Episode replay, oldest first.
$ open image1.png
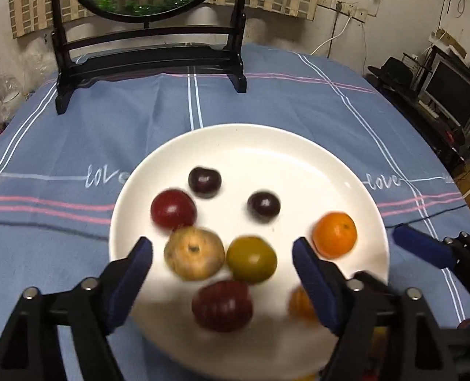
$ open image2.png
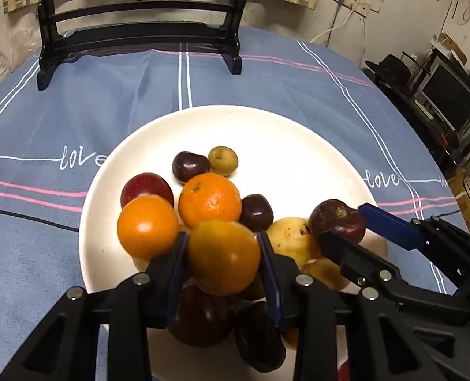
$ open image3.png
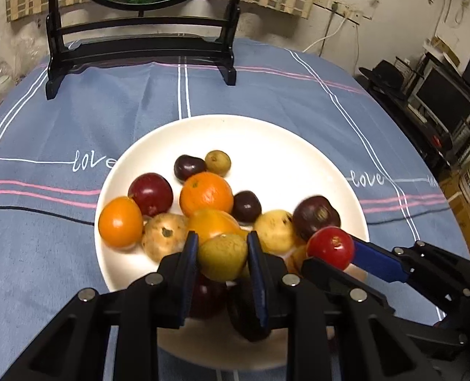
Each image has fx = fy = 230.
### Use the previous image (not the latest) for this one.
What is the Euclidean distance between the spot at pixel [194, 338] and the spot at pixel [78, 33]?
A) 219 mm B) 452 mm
B

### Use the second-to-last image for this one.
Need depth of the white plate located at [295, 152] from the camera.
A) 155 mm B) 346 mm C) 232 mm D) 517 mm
C

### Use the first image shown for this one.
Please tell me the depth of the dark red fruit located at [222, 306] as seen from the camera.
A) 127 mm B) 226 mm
A

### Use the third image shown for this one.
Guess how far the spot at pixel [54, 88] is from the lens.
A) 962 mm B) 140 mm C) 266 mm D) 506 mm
C

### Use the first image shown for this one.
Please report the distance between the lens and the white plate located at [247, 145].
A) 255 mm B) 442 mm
A

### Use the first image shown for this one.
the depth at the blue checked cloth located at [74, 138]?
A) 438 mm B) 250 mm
B

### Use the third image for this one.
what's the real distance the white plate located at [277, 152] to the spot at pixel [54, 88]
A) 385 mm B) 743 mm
A

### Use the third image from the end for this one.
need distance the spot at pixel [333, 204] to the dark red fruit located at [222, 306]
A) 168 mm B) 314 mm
A

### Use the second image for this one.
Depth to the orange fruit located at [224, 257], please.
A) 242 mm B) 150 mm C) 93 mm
C

